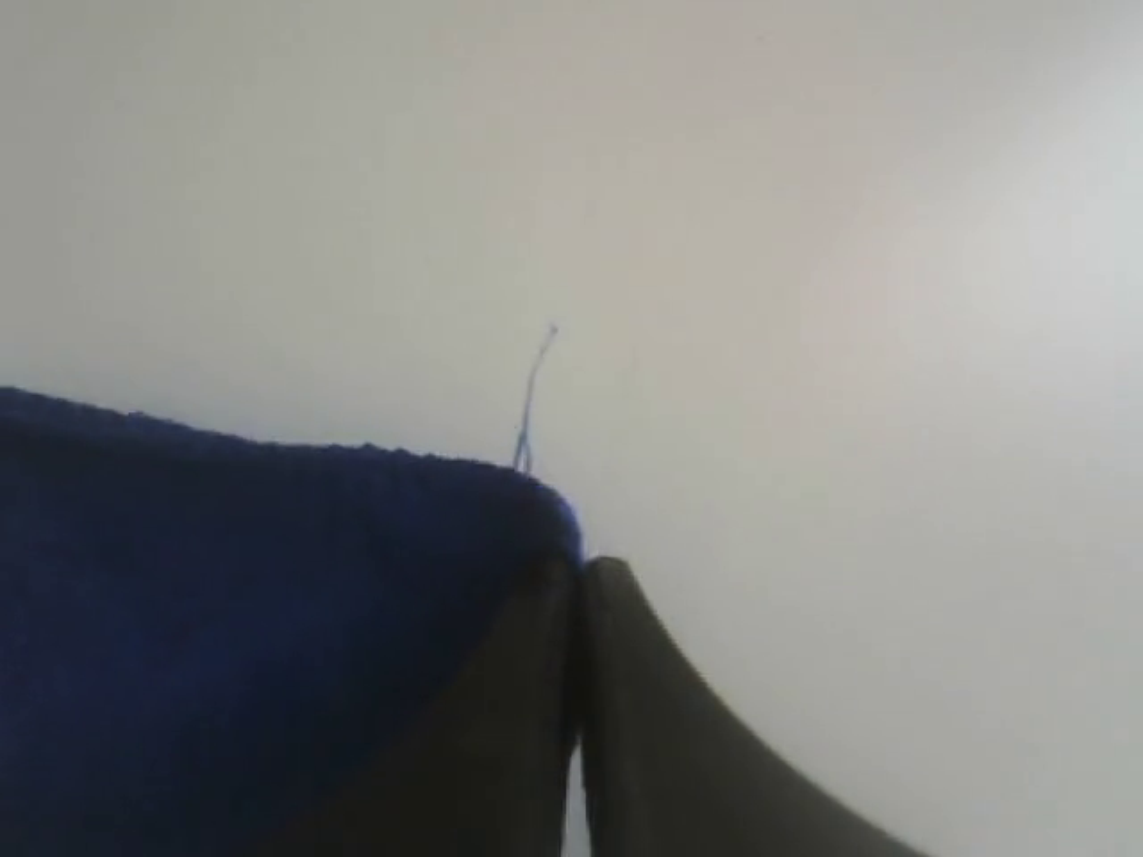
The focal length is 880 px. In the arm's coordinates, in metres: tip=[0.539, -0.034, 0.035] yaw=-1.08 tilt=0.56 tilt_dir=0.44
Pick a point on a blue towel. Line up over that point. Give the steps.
Blue towel: pixel (233, 615)
Going straight down, the gripper lands at: (568, 625)
Gap right in the picture ≈ -0.053 m
Gap up in the picture ≈ 0.002 m
Picture right, in the arm's axes = (cos(yaw), sin(yaw)) = (cos(-1.08), sin(-1.08)) = (0.471, -0.882)
Picture up, in the arm's axes = (-sin(yaw), cos(yaw)) = (0.882, 0.471)
Move = gap right × picture right + gap up × picture up = -0.053 × (0.471, -0.882) + 0.002 × (0.882, 0.471) = (-0.023, 0.048) m
New position = tip + move = (0.539, -0.034) + (-0.023, 0.048) = (0.516, 0.014) m
Length of the move = √((-0.023)² + 0.048²) = 0.053 m
Already lined up (within 0.02 m)? 0.053 ≥ 0.02, so no
